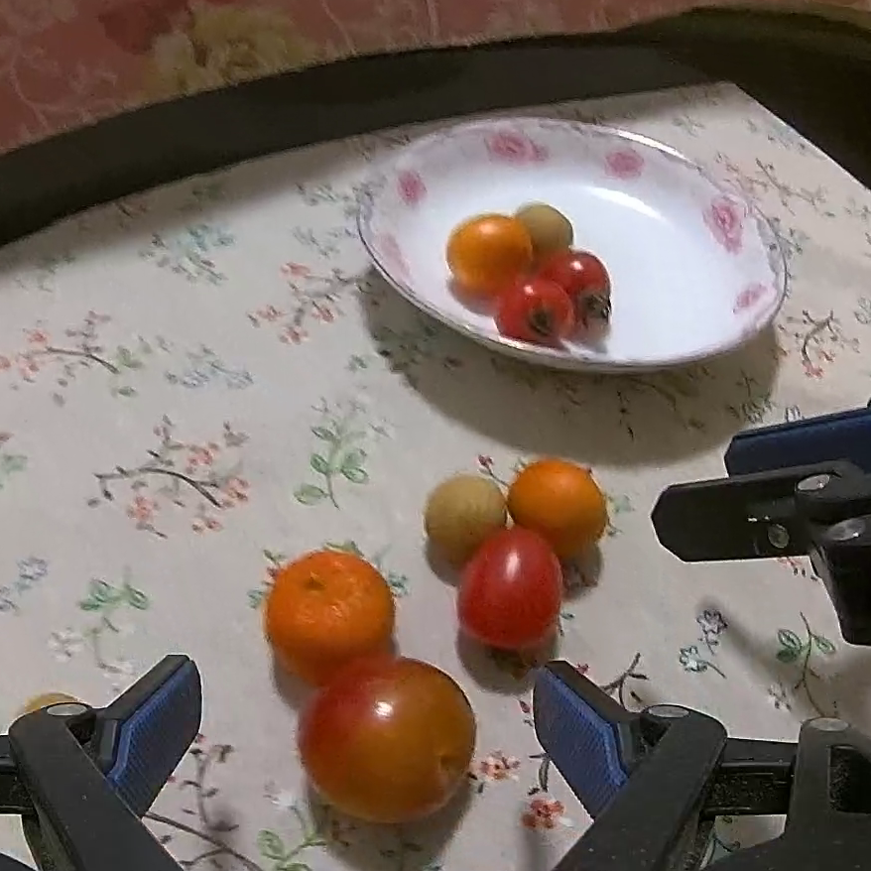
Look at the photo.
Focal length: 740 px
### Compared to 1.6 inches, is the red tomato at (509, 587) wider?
no

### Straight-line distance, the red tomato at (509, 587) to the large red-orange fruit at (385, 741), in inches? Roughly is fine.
2

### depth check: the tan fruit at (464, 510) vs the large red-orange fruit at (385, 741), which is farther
tan fruit

